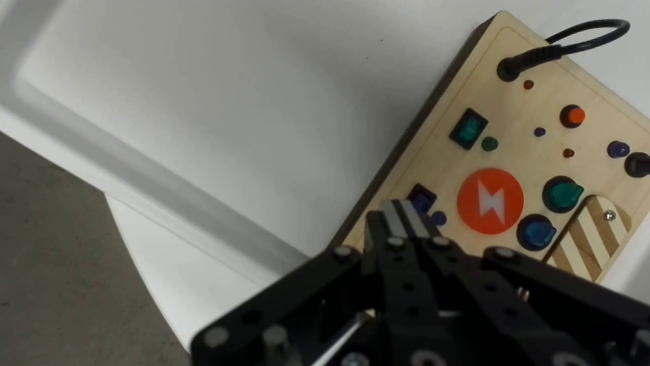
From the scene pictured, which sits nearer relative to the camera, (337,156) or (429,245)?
(429,245)

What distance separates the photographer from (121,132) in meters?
0.237

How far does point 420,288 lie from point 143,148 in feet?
0.674

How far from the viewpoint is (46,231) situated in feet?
3.256

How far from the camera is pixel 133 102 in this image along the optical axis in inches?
9.28

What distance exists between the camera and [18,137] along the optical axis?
0.705 ft

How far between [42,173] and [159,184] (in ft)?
3.205

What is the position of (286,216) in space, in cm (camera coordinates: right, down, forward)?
(-2.6, 2.2, 24.7)

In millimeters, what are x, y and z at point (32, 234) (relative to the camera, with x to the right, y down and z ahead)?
(-777, 135, 991)

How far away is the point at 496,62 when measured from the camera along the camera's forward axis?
0.218 meters

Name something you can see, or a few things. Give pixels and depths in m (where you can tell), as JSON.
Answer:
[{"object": "orange round button", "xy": [575, 116], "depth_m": 0.218}, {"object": "black cable", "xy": [594, 46]}, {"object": "tan wooden board", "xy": [513, 122], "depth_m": 0.221}, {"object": "green square button", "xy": [468, 128], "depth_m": 0.218}, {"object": "purple square button", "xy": [422, 196], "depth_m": 0.218}]

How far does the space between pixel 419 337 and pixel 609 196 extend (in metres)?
0.213

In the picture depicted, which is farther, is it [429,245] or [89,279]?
[89,279]

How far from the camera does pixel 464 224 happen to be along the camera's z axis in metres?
0.223

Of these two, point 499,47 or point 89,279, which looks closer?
point 499,47

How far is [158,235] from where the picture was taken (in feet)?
0.809

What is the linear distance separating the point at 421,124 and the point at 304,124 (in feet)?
0.241

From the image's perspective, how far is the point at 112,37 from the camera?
23.1 centimetres
